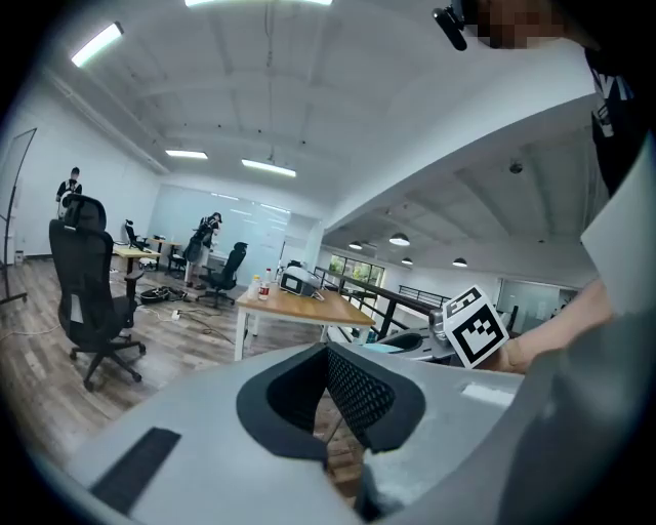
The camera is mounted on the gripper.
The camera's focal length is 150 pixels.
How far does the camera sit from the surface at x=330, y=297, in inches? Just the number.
65.6
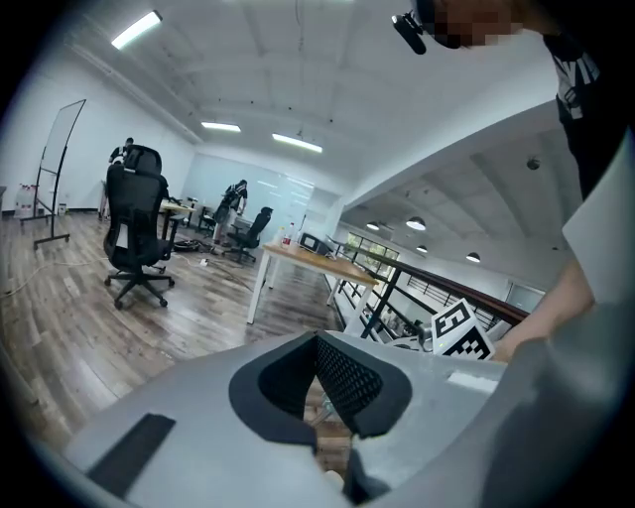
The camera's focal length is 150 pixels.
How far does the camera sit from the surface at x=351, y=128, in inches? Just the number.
115.3
